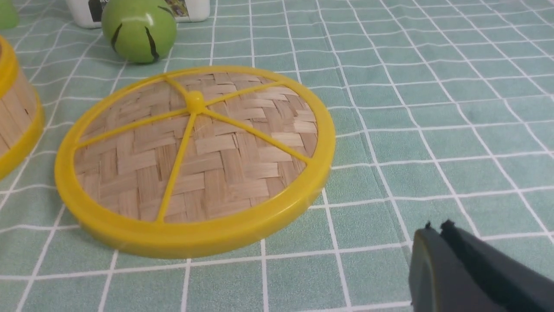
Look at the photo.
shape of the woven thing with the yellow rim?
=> round, like a disc
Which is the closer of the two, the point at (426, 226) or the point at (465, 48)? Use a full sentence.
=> Of the point at (426, 226) and the point at (465, 48), nearest the camera position is the point at (426, 226).
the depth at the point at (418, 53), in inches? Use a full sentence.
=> From where the picture was taken, the point at (418, 53) is about 17.3 inches away.
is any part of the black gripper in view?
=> Yes, part of it shows in the lower right corner.
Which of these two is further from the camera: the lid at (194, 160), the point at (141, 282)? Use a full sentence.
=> Comparing how far the lid at (194, 160) and the point at (141, 282) are from the camera, the farther is the lid at (194, 160).
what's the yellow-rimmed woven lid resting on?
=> It's lying on the checked tablecloth.
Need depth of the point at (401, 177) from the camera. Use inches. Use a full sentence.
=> From where the picture was taken, the point at (401, 177) is about 11.6 inches away.
